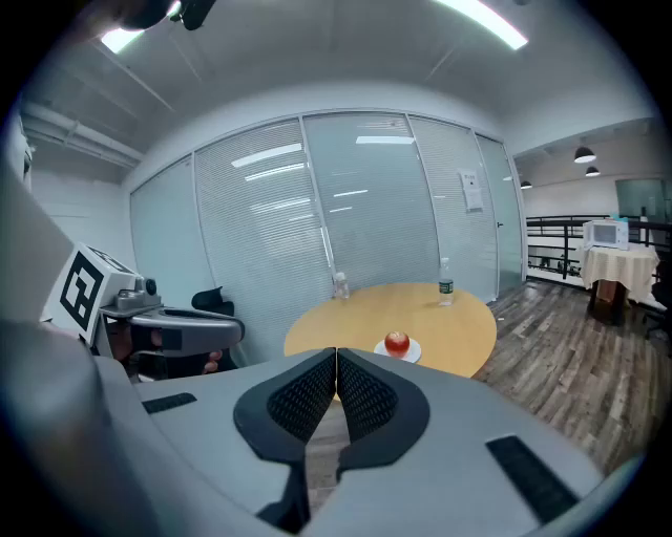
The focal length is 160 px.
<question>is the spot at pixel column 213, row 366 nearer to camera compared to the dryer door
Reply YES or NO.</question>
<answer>not in the image</answer>
<question>Find the apple. Give the pixel, then the depth in cm.</question>
<answer>column 397, row 341, 43cm</answer>
